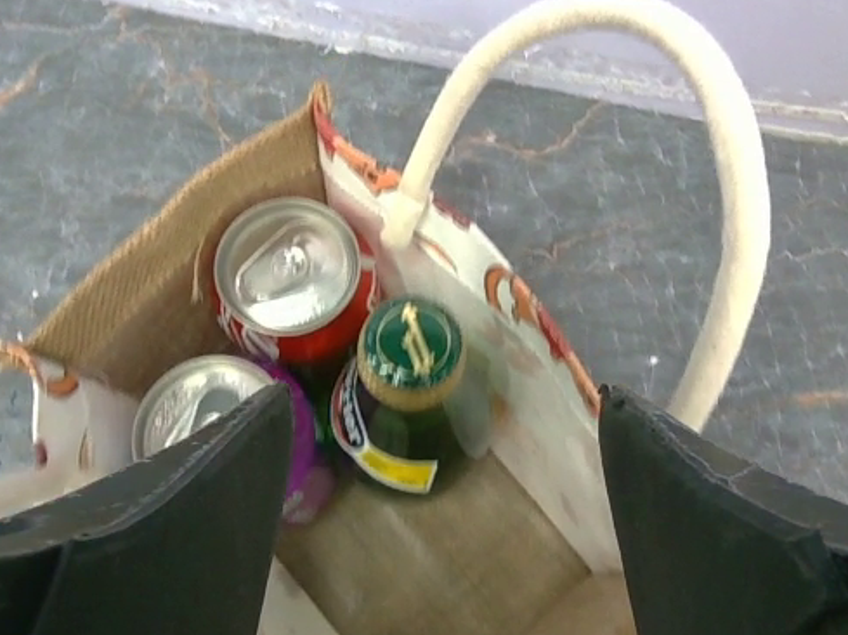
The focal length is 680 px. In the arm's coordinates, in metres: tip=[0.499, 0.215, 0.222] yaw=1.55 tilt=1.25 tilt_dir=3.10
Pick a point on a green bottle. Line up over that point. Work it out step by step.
Green bottle: pixel (410, 354)
Spot straight below the gripper: (430, 469)
Gap right in the picture: about -0.008 m
Gap up in the picture: about 0.017 m
Picture right, in the arm's axes = (cos(yaw), sin(yaw)) = (cos(1.55), sin(1.55)) = (0.021, 1.000)
Picture up, in the arm's axes = (-sin(yaw), cos(yaw)) = (-1.000, 0.021)
Move = gap right * picture right + gap up * picture up = -0.008 * (0.021, 1.000) + 0.017 * (-1.000, 0.021) = (-0.017, -0.008) m
Goal = tip + move = (0.499, 0.215) + (-0.017, -0.008) = (0.482, 0.207) m
Length of the move = sqrt((-0.017)^2 + (-0.008)^2) = 0.019 m
Lined up before moving (within 0.02 m)? 0.019 < 0.02, so yes
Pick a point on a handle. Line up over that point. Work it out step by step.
Handle: pixel (739, 172)
Spot straight below the gripper: (430, 469)
Gap right in the picture: about 0.057 m
Gap up in the picture: about 0.040 m
Picture right, in the arm's axes = (cos(yaw), sin(yaw)) = (cos(1.55), sin(1.55)) = (0.021, 1.000)
Picture up, in the arm's axes = (-sin(yaw), cos(yaw)) = (-1.000, 0.021)
Move = gap right * picture right + gap up * picture up = 0.057 * (0.021, 1.000) + 0.040 * (-1.000, 0.021) = (-0.039, 0.058) m
Goal = tip + move = (0.499, 0.215) + (-0.039, 0.058) = (0.460, 0.273) m
Length of the move = sqrt((-0.039)^2 + 0.058^2) = 0.070 m
Lined up before moving (within 0.02 m)? 0.070 >= 0.02, so no
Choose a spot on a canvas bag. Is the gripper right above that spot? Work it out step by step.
Canvas bag: pixel (125, 295)
Spot straight below the gripper: (430, 469)
Gap right in the picture: about -0.103 m
Gap up in the picture: about 0.053 m
Picture right, in the arm's axes = (cos(yaw), sin(yaw)) = (cos(1.55), sin(1.55)) = (0.021, 1.000)
Picture up, in the arm's axes = (-sin(yaw), cos(yaw)) = (-1.000, 0.021)
Move = gap right * picture right + gap up * picture up = -0.103 * (0.021, 1.000) + 0.053 * (-1.000, 0.021) = (-0.055, -0.102) m
Goal = tip + move = (0.499, 0.215) + (-0.055, -0.102) = (0.444, 0.113) m
Length of the move = sqrt((-0.055)^2 + (-0.102)^2) = 0.116 m
Lined up (within 0.02 m)? 0.116 >= 0.02, so no
